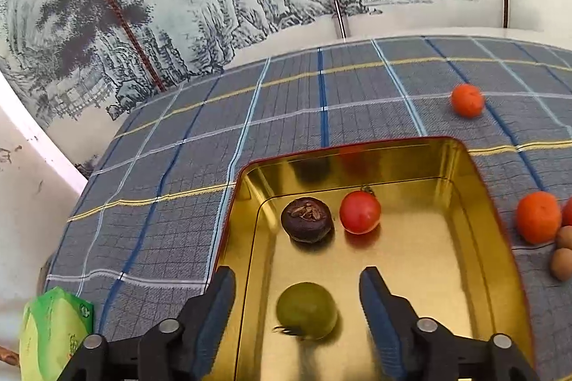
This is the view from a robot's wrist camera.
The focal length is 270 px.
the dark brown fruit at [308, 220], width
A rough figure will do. 4 centimeters
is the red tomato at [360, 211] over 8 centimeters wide No
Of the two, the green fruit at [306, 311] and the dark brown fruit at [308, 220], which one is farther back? The dark brown fruit
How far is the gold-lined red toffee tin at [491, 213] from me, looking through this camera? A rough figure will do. 14 centimeters
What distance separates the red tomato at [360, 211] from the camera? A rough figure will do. 19 centimeters
